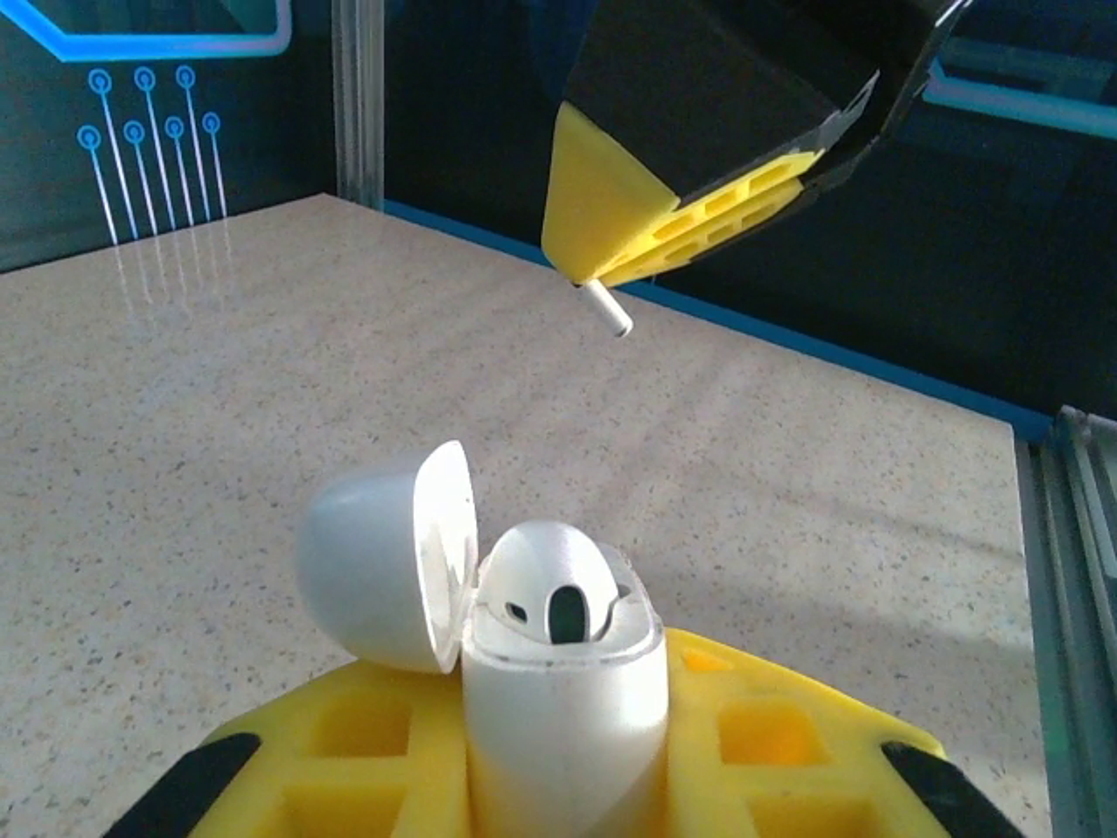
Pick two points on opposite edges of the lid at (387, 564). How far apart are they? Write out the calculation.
Physical span ≈ 1.9 cm
Endpoints: (387, 467), (387, 664)
Span in pixels = 664 − 467 = 197 px
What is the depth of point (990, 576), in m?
0.368
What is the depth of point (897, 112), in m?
0.159
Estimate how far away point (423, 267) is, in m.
0.615
